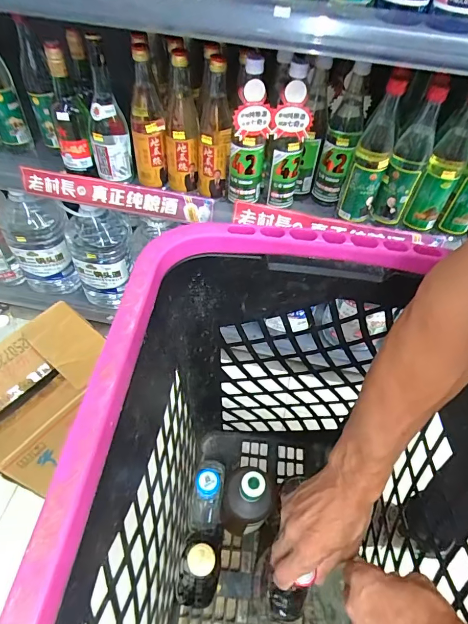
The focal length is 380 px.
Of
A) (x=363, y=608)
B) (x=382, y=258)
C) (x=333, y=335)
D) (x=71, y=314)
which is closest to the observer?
(x=363, y=608)

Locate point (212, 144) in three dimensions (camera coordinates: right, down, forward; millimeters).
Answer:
(-39, -303, 692)

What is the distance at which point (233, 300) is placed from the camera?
1.487 ft

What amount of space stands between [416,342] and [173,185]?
630mm

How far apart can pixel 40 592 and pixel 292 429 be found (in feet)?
1.699

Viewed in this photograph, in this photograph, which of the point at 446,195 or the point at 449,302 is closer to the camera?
the point at 449,302

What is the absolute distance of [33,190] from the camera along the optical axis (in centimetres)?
81.4

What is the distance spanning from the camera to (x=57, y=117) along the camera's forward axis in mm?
701

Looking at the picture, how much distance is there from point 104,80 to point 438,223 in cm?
68.6

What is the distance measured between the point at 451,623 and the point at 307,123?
0.653 m

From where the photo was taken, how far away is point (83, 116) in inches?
27.59

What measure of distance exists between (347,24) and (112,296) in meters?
0.774

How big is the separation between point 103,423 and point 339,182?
0.668 m

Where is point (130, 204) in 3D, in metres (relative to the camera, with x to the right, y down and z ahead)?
(-0.218, -0.226, 0.799)

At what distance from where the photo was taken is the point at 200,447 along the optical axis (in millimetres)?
685

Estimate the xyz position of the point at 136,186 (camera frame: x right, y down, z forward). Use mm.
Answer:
(-199, -255, 777)

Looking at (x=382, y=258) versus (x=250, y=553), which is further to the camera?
(x=250, y=553)

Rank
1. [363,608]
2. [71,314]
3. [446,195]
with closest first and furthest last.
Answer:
[363,608], [446,195], [71,314]

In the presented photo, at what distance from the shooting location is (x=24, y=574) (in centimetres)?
20.6

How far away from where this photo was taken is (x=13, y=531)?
928 millimetres

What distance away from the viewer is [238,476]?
52.1 cm

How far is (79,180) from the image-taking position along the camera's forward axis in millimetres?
784

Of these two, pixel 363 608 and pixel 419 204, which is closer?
pixel 363 608
